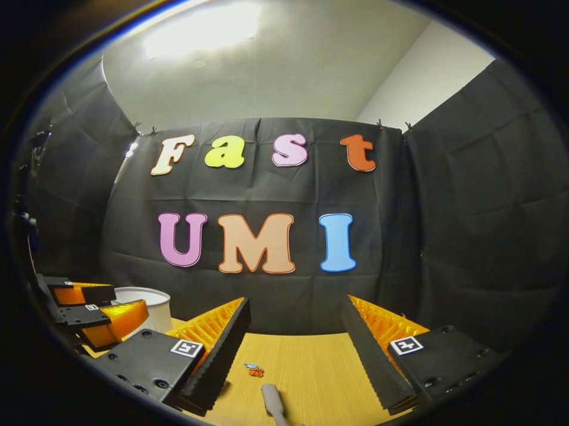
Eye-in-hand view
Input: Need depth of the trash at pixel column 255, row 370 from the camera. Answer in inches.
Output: 14.6 in
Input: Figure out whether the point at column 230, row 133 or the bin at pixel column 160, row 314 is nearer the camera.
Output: the bin at pixel column 160, row 314
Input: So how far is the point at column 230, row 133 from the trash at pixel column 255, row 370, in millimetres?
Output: 1322 mm
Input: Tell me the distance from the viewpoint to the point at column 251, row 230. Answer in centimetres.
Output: 89.5 cm
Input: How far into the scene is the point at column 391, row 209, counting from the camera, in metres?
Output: 0.894 m
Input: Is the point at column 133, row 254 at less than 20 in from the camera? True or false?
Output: false
